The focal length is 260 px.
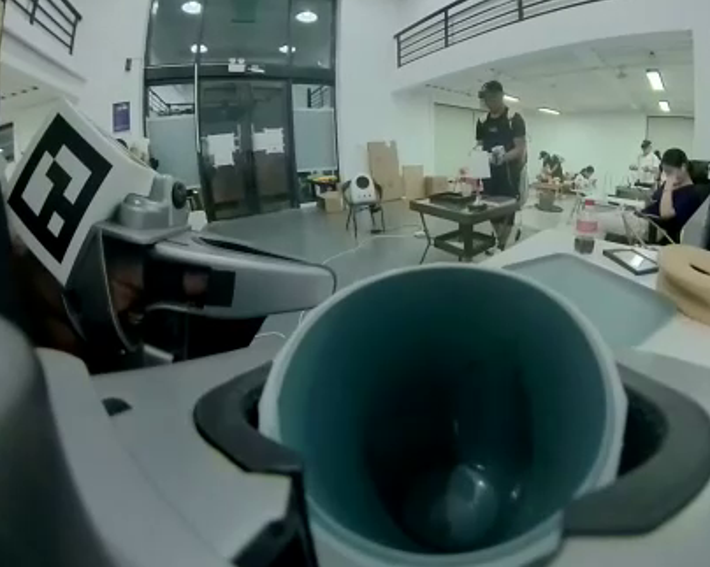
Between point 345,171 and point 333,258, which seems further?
point 345,171

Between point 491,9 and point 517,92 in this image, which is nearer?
point 491,9

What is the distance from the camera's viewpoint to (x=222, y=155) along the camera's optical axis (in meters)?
4.479

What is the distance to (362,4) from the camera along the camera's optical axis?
3619 mm

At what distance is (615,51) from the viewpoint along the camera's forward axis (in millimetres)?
1379

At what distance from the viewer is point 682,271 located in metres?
0.264

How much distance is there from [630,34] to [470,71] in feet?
8.322

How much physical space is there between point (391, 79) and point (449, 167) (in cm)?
262.8

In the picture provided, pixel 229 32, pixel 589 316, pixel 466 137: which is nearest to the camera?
pixel 589 316

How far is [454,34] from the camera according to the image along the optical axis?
288.9 centimetres

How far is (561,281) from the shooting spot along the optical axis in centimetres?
47.4

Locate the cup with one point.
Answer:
(440, 411)

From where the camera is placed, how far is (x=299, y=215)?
192.35 inches

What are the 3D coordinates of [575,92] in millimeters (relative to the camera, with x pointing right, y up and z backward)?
(4105, 3593, -3023)

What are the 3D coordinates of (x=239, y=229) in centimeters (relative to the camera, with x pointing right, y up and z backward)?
(-192.0, 81.8, -440.9)

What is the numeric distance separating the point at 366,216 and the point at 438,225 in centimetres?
115.3

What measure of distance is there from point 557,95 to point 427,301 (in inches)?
254.13

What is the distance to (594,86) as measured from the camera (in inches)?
100.10
